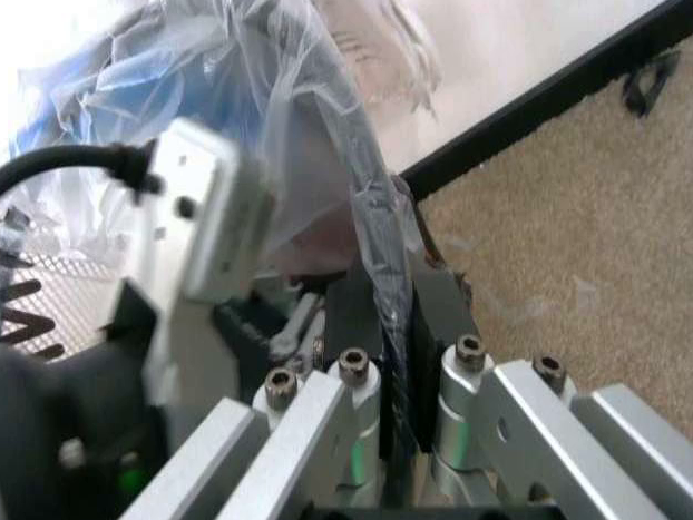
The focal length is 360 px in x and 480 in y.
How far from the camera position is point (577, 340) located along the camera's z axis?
0.366 m

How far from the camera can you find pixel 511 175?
0.478 meters

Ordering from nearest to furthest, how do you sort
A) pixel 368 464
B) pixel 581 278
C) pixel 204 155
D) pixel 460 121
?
pixel 368 464 < pixel 204 155 < pixel 581 278 < pixel 460 121

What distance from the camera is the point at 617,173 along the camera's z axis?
41.2 cm

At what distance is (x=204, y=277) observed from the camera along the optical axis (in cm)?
11.4

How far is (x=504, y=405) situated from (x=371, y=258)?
1.78 inches

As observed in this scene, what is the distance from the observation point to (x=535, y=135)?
18.97 inches

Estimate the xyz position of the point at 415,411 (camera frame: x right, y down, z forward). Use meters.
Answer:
(0.019, 0.032, 0.102)

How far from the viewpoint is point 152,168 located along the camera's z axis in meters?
0.124

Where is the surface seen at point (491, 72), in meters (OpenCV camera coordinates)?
(0.176, -0.170, 0.441)

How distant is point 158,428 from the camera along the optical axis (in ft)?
0.351

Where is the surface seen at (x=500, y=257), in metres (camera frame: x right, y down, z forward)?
(0.187, -0.002, 0.442)

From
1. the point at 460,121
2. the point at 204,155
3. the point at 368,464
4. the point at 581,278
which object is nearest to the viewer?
the point at 368,464

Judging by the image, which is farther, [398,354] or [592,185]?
[592,185]

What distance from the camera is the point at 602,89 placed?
0.459 meters

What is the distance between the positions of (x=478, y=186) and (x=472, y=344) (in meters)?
0.443

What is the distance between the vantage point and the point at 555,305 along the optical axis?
15.35 inches

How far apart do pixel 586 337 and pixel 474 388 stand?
352mm

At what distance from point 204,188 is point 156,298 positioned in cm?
3.0

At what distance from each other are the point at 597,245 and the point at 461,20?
0.236m

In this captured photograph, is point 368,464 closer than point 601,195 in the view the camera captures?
Yes

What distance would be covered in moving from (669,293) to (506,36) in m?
0.259
